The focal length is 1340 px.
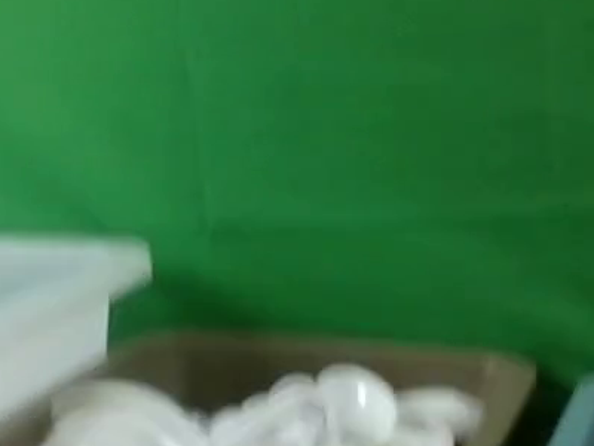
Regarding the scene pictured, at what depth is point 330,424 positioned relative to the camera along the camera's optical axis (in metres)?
0.642

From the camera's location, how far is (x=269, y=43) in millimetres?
733

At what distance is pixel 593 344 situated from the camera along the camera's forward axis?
2.305 feet

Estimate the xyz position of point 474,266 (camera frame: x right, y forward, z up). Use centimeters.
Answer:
(9.3, 71.6, -2.3)

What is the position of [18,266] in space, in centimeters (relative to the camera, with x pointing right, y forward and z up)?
(-16.2, 77.3, -2.5)

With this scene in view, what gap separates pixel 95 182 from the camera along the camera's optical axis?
79.1 cm

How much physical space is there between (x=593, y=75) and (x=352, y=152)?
0.425 feet

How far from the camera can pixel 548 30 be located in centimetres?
67.6

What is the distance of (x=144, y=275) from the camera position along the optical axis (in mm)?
758

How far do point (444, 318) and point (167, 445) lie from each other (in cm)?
20.0

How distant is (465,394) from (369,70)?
0.177 metres

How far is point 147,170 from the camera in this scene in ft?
2.549

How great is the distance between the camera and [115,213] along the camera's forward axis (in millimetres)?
790

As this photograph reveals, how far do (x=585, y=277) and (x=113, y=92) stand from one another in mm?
283

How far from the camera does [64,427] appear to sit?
2.020 ft

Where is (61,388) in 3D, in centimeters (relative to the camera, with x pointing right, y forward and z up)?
(-11.7, 65.8, -8.2)

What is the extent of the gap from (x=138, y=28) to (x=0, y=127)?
11.4 centimetres

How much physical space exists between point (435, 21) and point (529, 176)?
91mm
